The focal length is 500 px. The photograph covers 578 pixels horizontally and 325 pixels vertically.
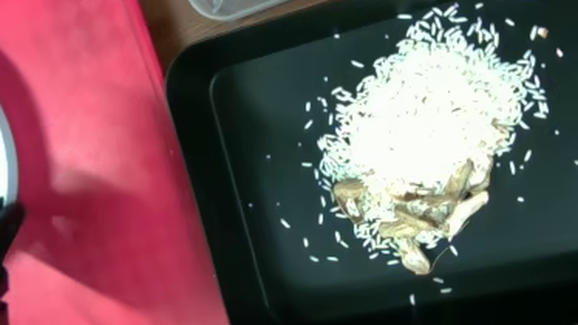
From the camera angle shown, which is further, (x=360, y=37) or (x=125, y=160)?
(x=125, y=160)

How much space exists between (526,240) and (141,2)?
268mm

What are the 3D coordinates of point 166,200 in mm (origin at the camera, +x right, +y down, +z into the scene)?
(-79, 25, 326)

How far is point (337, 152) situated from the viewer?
29.6 cm

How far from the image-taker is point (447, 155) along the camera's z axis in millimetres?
278

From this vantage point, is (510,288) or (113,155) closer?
(510,288)

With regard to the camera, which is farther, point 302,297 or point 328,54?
point 302,297

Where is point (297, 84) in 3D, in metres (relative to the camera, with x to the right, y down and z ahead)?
(0.005, -0.045, 0.299)

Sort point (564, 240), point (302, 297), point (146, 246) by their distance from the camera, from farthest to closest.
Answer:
point (146, 246) → point (302, 297) → point (564, 240)

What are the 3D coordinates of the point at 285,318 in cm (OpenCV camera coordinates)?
(-0.2, 10.0, 31.7)

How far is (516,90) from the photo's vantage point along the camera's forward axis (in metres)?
0.270

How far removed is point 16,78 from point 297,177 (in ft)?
0.653

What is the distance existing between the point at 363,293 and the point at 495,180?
10.3 centimetres

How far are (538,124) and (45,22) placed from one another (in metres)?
0.304

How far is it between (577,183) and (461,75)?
0.087 m

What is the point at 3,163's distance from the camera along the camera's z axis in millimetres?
341

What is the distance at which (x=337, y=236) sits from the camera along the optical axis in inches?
11.93

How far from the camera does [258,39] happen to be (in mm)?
285

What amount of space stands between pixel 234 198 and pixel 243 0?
117mm

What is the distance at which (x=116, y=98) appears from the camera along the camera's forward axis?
0.326 meters

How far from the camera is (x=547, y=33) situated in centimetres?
26.5

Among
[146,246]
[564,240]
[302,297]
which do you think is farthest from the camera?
[146,246]

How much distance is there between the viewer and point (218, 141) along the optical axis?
0.311 metres
